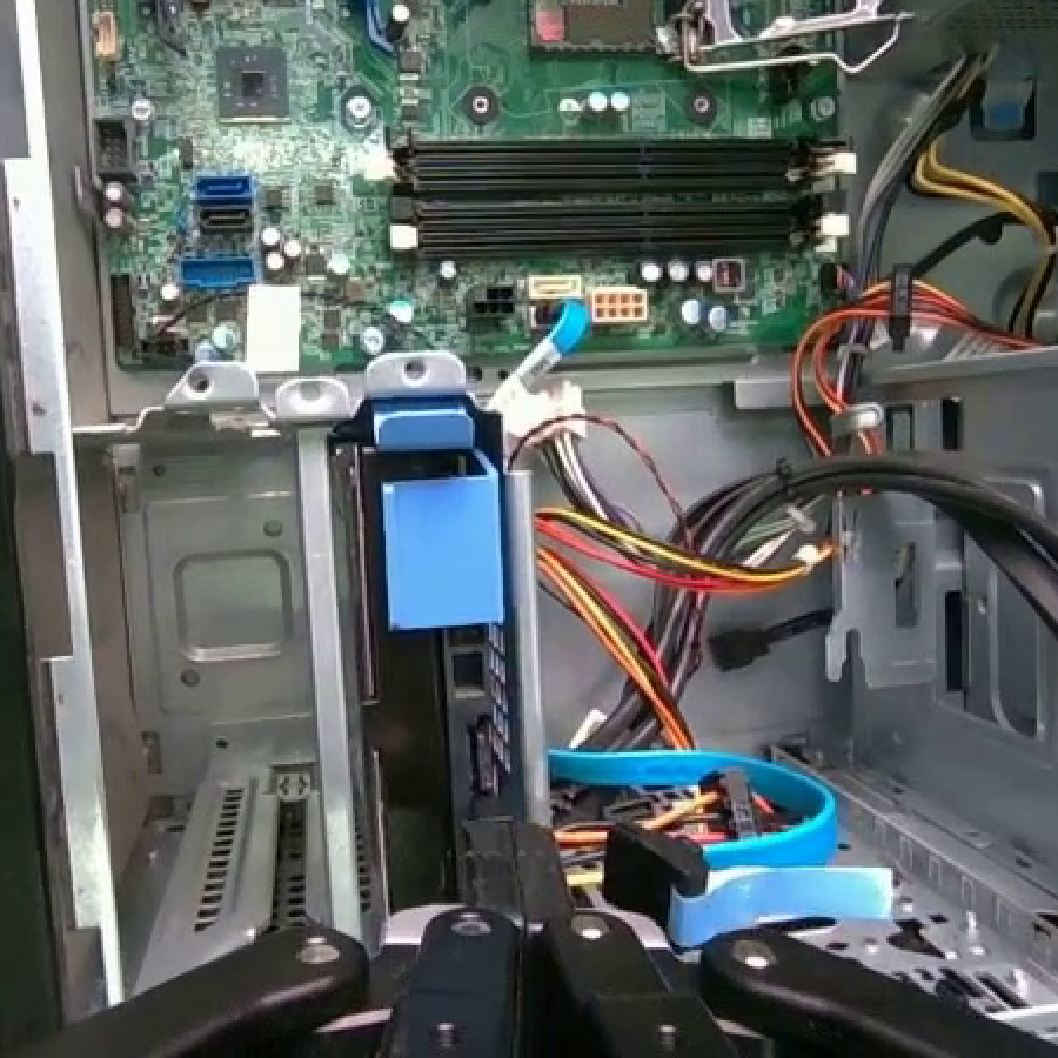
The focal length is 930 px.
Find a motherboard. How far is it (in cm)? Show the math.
Position in the image: (379, 139)
Opposite edges: (95, 150), (838, 150)
Apparent size = 838 - 95 = 743 px
Actual size ≈ 23.8 cm
Distance = focal length * actual size / apparent size = 930 * 23.8 / 743 = 29.8 cm
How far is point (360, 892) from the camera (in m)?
0.172
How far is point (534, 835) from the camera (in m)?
0.146
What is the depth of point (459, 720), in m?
0.172
